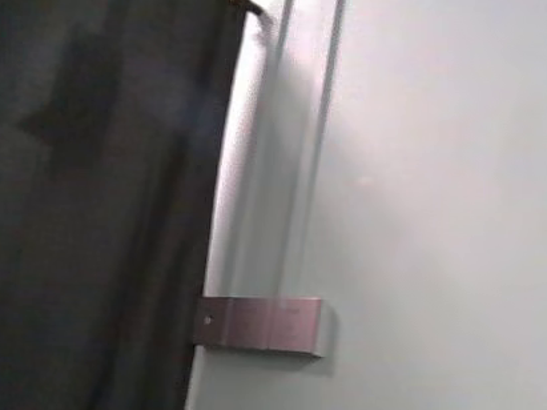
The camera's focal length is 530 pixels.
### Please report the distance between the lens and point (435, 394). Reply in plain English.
It's roughly 0.674 m from the lens.

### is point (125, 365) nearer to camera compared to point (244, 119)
Yep

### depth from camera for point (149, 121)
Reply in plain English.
That's 0.979 m.

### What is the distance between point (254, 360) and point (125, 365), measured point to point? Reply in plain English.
Looks like 0.220 m.

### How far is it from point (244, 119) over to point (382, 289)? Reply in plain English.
About 0.470 m, straight-line.

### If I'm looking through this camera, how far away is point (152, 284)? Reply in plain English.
Roughly 0.917 m.

